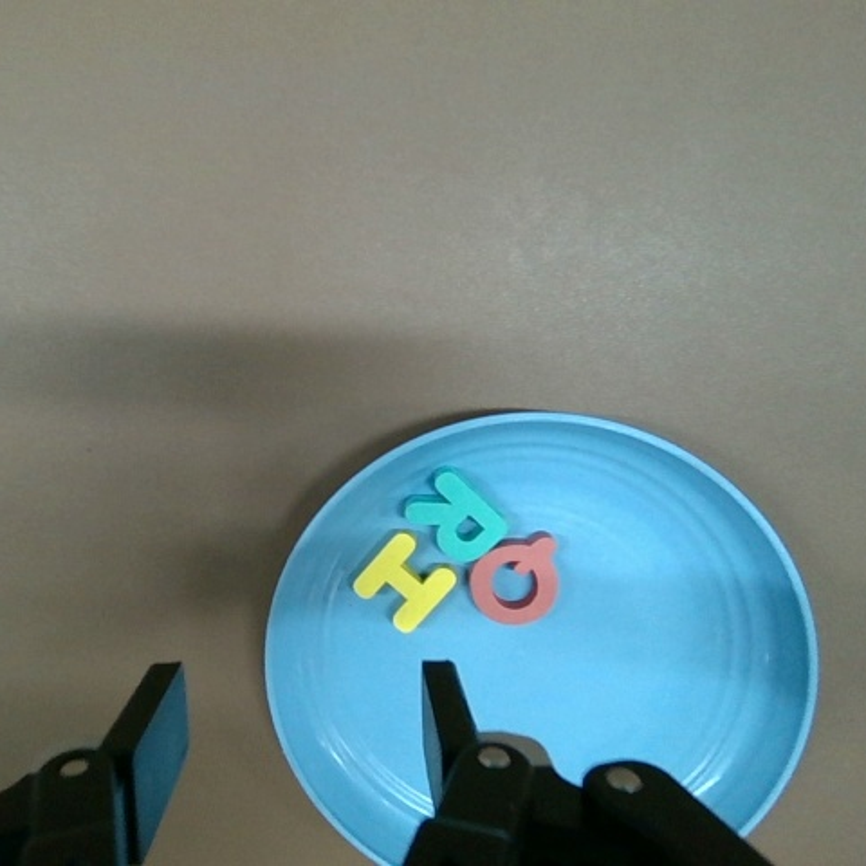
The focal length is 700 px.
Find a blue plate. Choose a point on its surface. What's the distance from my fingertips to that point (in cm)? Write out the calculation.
Where the fingertips would meet: at (302, 690), depth: about 16.4 cm
Blue plate: at (672, 657), depth: about 26.5 cm
Forward = object depth - fingertip depth = 26.5 - 16.4 = 10.1 cm
Right of the fingertips: about 13.4 cm
Down from the fingertips: about 2.5 cm
Straight-line distance = sqrt(forward^2 + right^2 + down^2) = sqrt(10.1^2 + 13.4^2 + 2.5^2) = 17.0 cm
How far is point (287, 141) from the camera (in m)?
0.257
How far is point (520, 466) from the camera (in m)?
0.256
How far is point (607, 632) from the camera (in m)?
0.267
